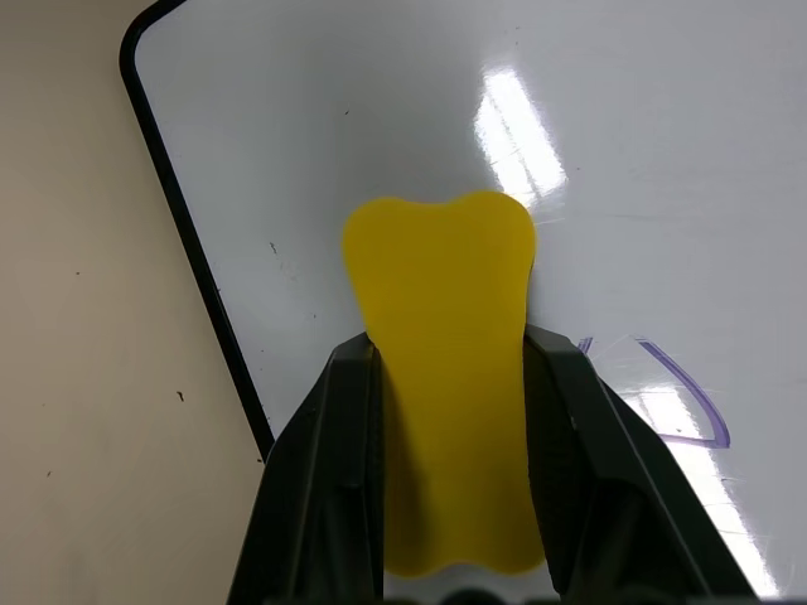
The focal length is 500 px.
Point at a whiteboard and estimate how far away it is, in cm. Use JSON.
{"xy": [643, 125], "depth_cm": 10.7}
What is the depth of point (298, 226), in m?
0.122
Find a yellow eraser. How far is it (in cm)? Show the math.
Location: (438, 271)
Edges: (438, 204), (447, 563)
Size in the image = sqrt((447 - 438)**2 + (563 - 204)**2) = 359 px
Actual size ~ 6.3 cm
Depth = focal length * actual size / size in the image = 500 * 6.3 / 359 = 8.8 cm
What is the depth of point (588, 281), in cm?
10.8
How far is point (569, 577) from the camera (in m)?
0.070
